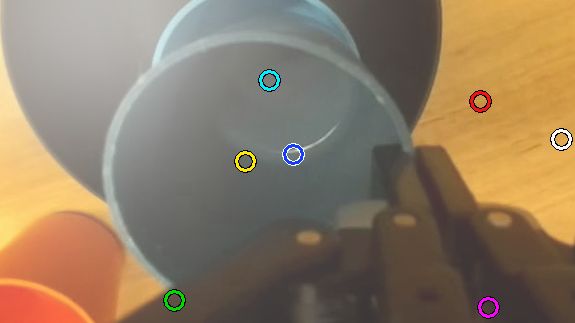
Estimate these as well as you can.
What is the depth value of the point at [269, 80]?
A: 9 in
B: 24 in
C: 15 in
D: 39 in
A

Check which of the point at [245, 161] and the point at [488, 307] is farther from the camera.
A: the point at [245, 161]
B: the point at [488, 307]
A

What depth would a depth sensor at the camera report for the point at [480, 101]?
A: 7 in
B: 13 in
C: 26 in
B

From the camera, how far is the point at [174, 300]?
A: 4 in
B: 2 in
A

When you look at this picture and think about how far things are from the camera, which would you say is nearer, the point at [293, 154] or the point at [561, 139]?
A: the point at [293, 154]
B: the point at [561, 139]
A

